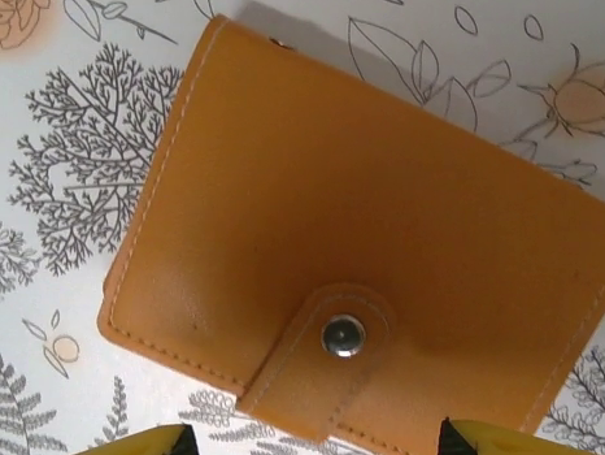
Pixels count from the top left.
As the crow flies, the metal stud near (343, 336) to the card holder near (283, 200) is 3.1 cm.
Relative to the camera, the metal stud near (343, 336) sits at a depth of 10.7 cm.
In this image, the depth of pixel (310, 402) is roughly 11.3 cm.
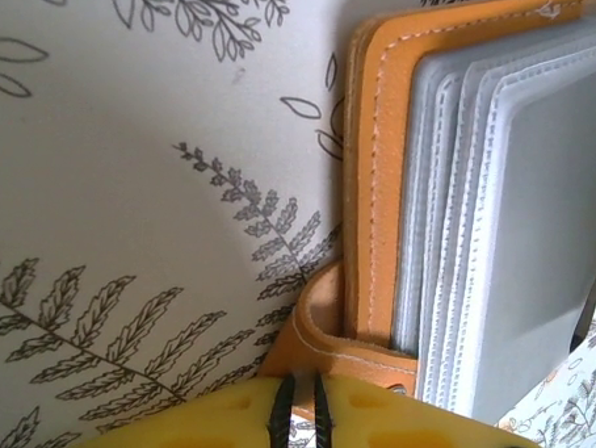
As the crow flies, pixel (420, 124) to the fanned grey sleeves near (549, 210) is 3.6 cm.
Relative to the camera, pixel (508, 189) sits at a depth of 8.3 cm.
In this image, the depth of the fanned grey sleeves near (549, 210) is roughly 9.5 cm.
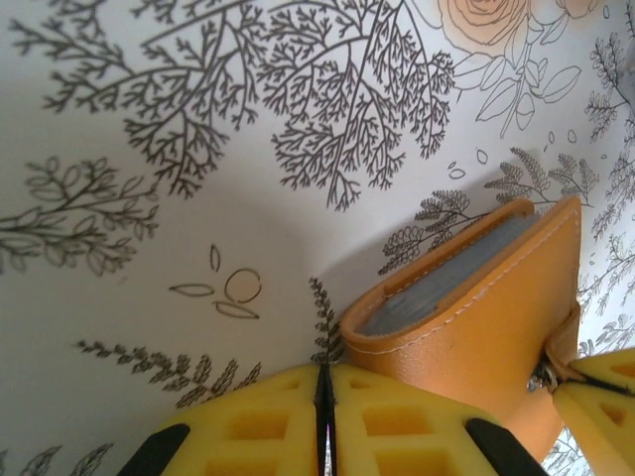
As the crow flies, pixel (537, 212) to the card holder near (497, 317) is 5.3 cm.
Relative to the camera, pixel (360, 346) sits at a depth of 8.1 cm.
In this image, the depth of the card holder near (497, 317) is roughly 9.4 cm.
